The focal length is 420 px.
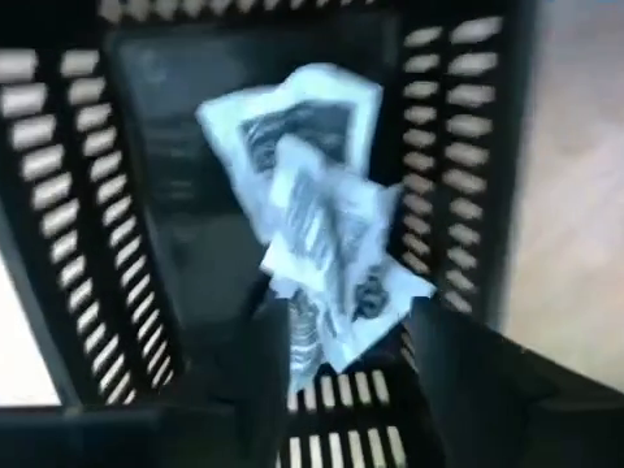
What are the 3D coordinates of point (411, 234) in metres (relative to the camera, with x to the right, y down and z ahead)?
(0.032, 0.000, 0.136)

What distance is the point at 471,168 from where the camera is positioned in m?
0.106

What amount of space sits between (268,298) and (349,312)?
0.107ft

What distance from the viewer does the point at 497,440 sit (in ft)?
0.213

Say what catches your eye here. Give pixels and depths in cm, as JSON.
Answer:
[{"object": "packets", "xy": [312, 213], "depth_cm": 11.8}]

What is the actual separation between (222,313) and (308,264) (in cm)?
5.1

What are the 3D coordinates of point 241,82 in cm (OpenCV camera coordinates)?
(-2.1, -4.5, 12.5)

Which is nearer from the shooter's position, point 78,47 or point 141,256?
point 78,47

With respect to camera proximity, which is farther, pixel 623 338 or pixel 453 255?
pixel 623 338

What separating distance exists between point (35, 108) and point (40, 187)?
0.68 inches

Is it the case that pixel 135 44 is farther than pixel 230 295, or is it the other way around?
pixel 230 295

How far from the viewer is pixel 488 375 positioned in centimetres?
6.7

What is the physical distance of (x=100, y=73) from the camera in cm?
11.4

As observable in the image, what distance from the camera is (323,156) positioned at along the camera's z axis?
0.120 metres

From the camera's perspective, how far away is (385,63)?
12.7 cm

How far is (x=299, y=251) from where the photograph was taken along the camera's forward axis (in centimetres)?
12.1

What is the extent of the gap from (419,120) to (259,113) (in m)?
0.046

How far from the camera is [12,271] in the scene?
8.8 centimetres
